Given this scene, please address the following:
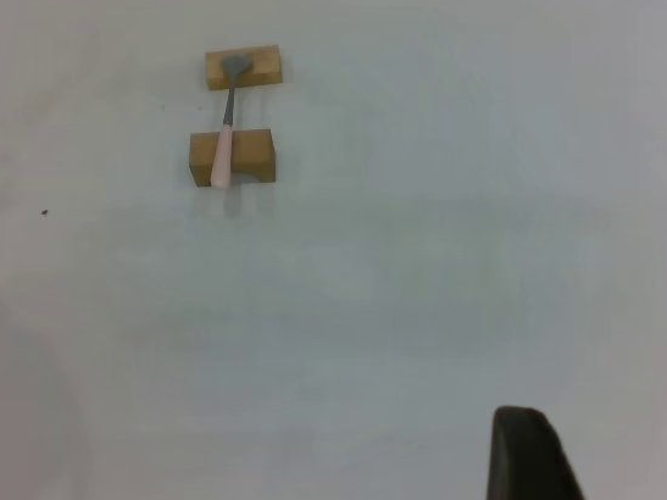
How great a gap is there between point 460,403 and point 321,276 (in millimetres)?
139

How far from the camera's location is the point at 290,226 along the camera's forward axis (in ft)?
1.923

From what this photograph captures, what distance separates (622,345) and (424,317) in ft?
0.457

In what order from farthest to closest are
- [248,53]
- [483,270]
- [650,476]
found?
[248,53] > [483,270] > [650,476]

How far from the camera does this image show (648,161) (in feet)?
2.003

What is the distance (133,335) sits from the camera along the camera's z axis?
1.773 feet

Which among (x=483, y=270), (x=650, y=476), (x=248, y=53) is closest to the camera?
(x=650, y=476)

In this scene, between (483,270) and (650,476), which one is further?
(483,270)

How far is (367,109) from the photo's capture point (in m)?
0.647

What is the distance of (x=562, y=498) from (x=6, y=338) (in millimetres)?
521

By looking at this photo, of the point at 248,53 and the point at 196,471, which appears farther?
the point at 248,53

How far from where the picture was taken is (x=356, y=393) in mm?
514

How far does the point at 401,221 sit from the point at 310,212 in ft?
0.240

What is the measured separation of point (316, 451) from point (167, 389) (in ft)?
0.372

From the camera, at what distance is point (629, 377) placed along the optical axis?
0.516 m

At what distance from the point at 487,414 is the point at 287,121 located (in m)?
0.299

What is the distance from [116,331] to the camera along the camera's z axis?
543 millimetres

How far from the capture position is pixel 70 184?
0.611 metres

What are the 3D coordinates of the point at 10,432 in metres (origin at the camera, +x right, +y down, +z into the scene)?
(-0.219, 0.124, 0.506)

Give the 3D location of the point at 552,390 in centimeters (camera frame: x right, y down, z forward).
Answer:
(15.1, 9.7, 51.2)

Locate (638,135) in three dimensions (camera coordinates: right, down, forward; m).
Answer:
(0.254, -0.095, 0.624)

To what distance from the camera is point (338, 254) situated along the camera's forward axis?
57.2cm

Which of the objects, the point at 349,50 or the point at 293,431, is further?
the point at 349,50
